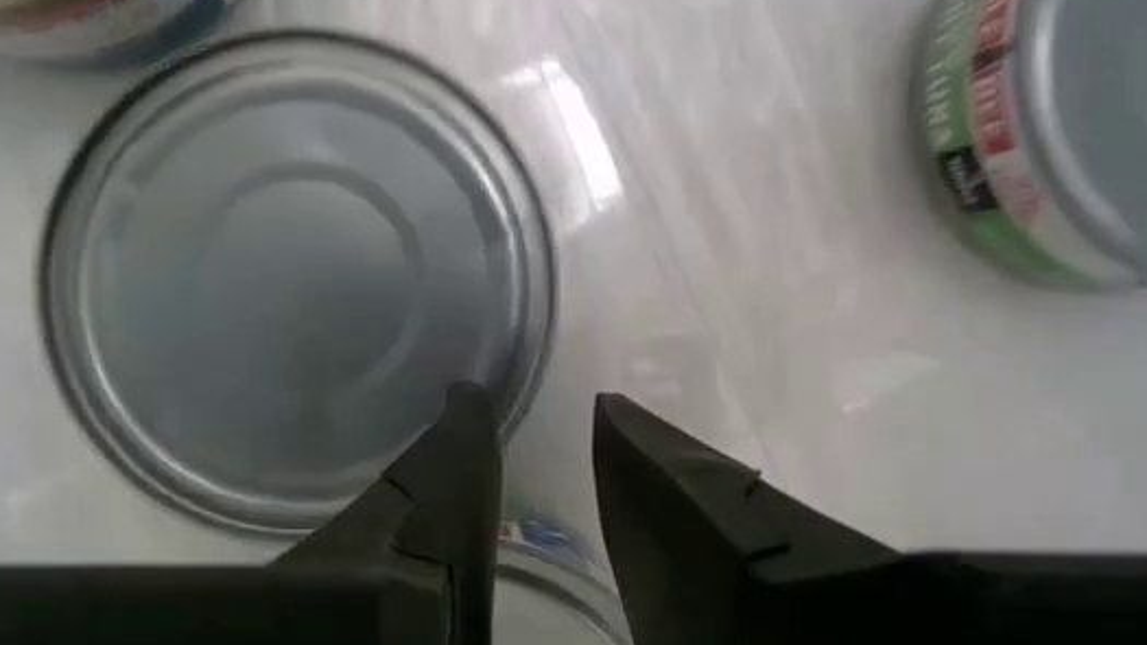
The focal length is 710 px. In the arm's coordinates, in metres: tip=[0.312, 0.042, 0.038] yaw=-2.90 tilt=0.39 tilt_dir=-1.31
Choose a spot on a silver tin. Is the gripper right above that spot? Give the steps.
Silver tin: pixel (287, 274)
Going straight down, the gripper lands at: (536, 391)
Gap right in the image: about -0.050 m
Gap up in the image: about 0.024 m
Image right, in the arm's axes = (cos(yaw), sin(yaw)) = (cos(-2.90), sin(-2.90)) = (-0.971, -0.239)
Image up, in the arm's axes = (-sin(yaw), cos(yaw)) = (0.239, -0.971)
Move = gap right * image right + gap up * image up = -0.050 * (-0.971, -0.239) + 0.024 * (0.239, -0.971) = (0.054, -0.011) m
Goal = tip + move = (0.312, 0.042) + (0.054, -0.011) = (0.366, 0.031) m
Distance to move = sqrt(0.054^2 + (-0.011)^2) = 0.055 m
Lined up (within 0.02 m)? 0.055 >= 0.02, so no
